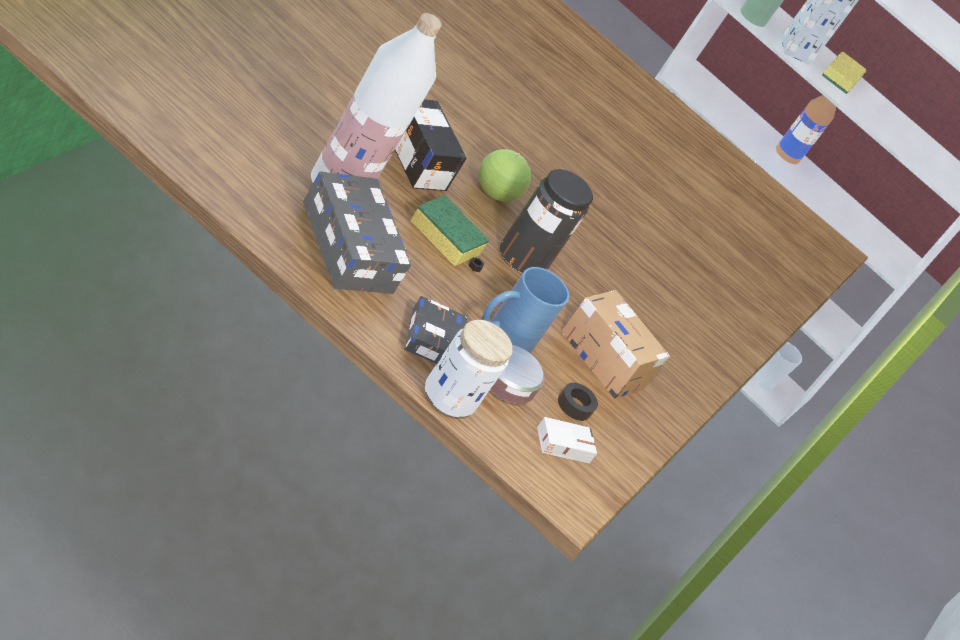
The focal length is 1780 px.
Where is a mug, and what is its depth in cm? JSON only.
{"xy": [529, 307], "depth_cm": 243.2}
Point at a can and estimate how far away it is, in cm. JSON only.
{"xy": [519, 378], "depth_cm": 240.6}
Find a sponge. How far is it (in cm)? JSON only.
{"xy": [449, 230], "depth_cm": 256.4}
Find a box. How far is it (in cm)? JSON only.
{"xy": [356, 233], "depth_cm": 241.3}
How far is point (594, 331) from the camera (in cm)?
253.1
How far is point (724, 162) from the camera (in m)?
3.13
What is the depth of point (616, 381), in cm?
251.8
